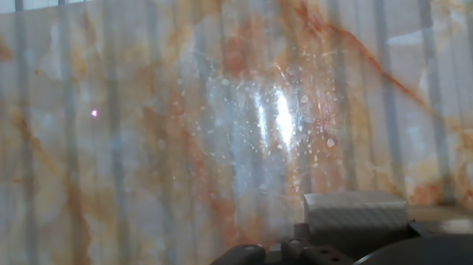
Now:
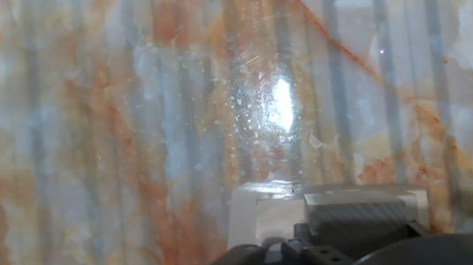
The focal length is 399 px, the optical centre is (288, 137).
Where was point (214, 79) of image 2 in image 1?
[277, 107]
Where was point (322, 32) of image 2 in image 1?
[376, 66]
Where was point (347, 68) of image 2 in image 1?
[398, 99]
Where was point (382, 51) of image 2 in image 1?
[431, 84]
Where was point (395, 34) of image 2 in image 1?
[443, 69]
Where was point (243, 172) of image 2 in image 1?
[303, 193]
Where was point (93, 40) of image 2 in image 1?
[169, 71]
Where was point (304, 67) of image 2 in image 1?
[359, 98]
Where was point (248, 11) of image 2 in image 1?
[309, 47]
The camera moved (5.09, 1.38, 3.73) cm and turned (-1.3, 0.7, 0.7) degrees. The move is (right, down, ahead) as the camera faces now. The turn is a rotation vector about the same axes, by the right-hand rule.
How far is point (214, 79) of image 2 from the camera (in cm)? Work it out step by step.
In image 1: (277, 107)
Lens distortion: small
Without the rotation = (277, 107) rotated by (1.3, -0.7, -0.7) degrees = (272, 98)
Parallax in x = 272 − 214 = 58 px
Pixels from centre = 272 − 288 = -16 px
Depth = (focal length × move right − pixels from centre × move ahead) / parallax = (399 × 5.09 − (-16) × 3.73) / 58 = (2030.91 − (-59.68)) / 58 = 2090.59 / 58 = 36.0 cm
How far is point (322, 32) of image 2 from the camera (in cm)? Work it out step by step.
In image 1: (376, 66)
Lens distortion: small
Without the rotation = (376, 66) rotated by (1.3, -0.7, -0.7) degrees = (370, 56)
Parallax in x = 370 − 322 = 48 px
Pixels from centre = 370 − 288 = 82 px
Depth = (focal length × move right − pixels from centre × move ahead) / parallax = (399 × 5.09 − 82 × 3.73) / 48 = (2030.91 − 305.86) / 48 = 1725.05 / 48 = 35.9 cm
